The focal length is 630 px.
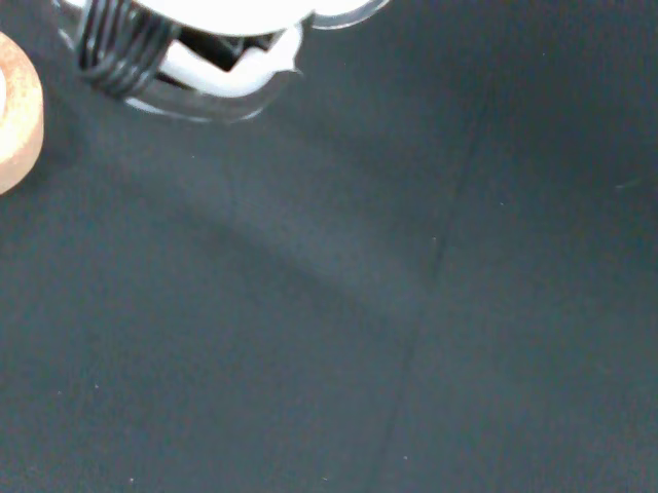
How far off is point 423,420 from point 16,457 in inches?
7.44

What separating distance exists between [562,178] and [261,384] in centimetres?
25.1

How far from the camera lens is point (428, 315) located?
0.349m

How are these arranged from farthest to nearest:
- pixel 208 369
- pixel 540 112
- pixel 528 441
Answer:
pixel 540 112 → pixel 528 441 → pixel 208 369

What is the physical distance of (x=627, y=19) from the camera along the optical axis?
1.663 ft

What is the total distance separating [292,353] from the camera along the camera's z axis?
0.311 m

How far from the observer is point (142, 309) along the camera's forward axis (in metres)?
0.288

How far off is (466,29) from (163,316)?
0.929 feet

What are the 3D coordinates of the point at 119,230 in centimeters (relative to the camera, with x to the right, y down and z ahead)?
(-9.9, -0.8, 29.5)

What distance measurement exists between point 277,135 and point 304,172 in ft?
0.083

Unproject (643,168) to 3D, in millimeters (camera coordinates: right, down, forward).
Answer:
(225, -57, 459)

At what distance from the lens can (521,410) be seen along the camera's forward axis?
35.5 centimetres

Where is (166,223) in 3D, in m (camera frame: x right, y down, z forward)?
(-0.080, -0.012, 0.305)

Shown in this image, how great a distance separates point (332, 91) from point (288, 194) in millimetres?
75

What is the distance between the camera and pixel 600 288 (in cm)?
40.8

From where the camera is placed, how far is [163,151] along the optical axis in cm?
31.5

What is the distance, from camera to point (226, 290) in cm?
30.7

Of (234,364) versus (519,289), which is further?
(519,289)

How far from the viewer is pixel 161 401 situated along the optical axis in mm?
280

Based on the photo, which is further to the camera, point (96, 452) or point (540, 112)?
point (540, 112)

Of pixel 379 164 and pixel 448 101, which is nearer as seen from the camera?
pixel 379 164

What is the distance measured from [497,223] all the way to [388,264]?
0.279ft

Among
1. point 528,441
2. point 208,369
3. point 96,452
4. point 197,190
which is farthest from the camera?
point 528,441
